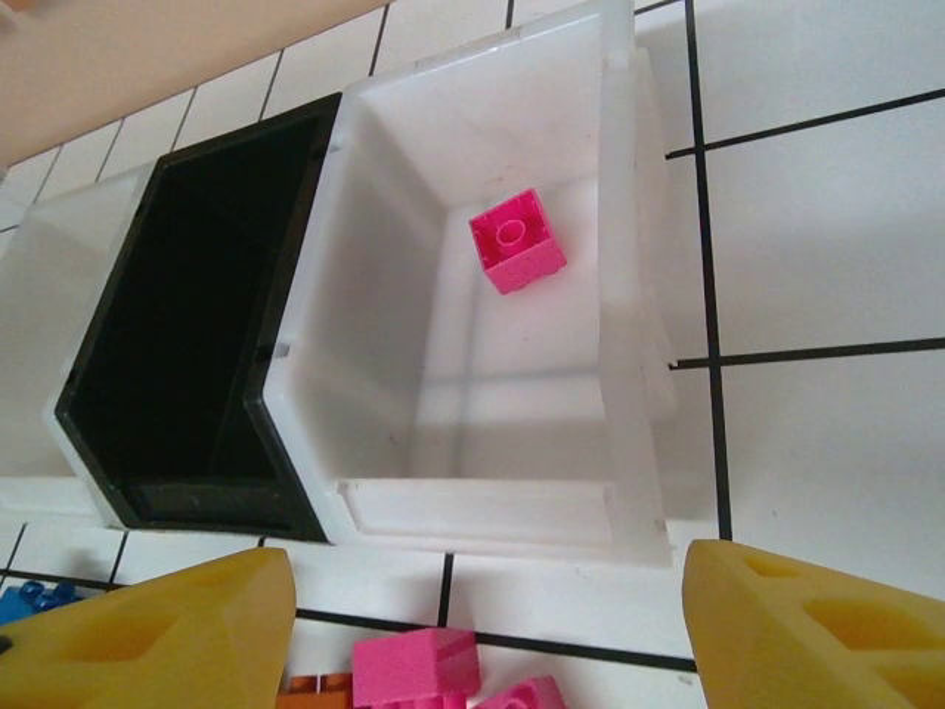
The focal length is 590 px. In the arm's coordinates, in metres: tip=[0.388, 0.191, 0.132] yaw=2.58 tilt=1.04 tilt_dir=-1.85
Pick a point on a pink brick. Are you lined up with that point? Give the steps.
Pink brick: pixel (520, 251)
Going straight down, the gripper lands at: (644, 631)
Offset right in the picture ≈ -0.024 m
Offset up in the picture ≈ 0.145 m
Picture right, in the arm's axes = (cos(yaw), sin(yaw)) = (cos(2.58), sin(2.58)) = (-0.846, 0.533)
Picture up, in the arm's axes = (-sin(yaw), cos(yaw)) = (-0.533, -0.846)
Move = offset right × picture right + offset up × picture up = -0.024 × (-0.846, 0.533) + 0.145 × (-0.533, -0.846) = (-0.057, -0.135) m
New position = tip + move = (0.388, 0.191) + (-0.057, -0.135) = (0.331, 0.056) m
Length of the move = √((-0.057)² + (-0.135)²) = 0.147 m
Lined up (within 0.02 m)? 0.147 ≥ 0.02, so no
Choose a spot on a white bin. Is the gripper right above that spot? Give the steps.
White bin: pixel (451, 414)
Going straight down, the gripper lands at: (644, 631)
Offset right in the picture ≈ -0.067 m
Offset up in the picture ≈ 0.087 m
Picture right, in the arm's axes = (cos(yaw), sin(yaw)) = (cos(2.58), sin(2.58)) = (-0.846, 0.533)
Picture up, in the arm's axes = (-sin(yaw), cos(yaw)) = (-0.533, -0.846)
Move = offset right × picture right + offset up × picture up = -0.067 × (-0.846, 0.533) + 0.087 × (-0.533, -0.846) = (0.010, -0.109) m
New position = tip + move = (0.388, 0.191) + (0.010, -0.109) = (0.398, 0.082) m
Length of the move = √(0.010² + (-0.109)²) = 0.109 m
Lined up (within 0.02 m)? 0.109 ≥ 0.02, so no
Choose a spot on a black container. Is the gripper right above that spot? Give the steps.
Black container: pixel (163, 414)
Going straight down, the gripper lands at: (644, 631)
Offset right in the picture ≈ -0.203 m
Offset up in the picture ≈ 0.101 m
Picture right, in the arm's axes = (cos(yaw), sin(yaw)) = (cos(2.58), sin(2.58)) = (-0.846, 0.533)
Picture up, in the arm's axes = (-sin(yaw), cos(yaw)) = (-0.533, -0.846)
Move = offset right × picture right + offset up × picture up = -0.203 × (-0.846, 0.533) + 0.101 × (-0.533, -0.846) = (0.118, -0.194) m
New position = tip + move = (0.388, 0.191) + (0.118, -0.194) = (0.506, -0.003) m
Length of the move = √(0.118² + (-0.194)²) = 0.227 m
Lined up (within 0.02 m)? 0.227 ≥ 0.02, so no
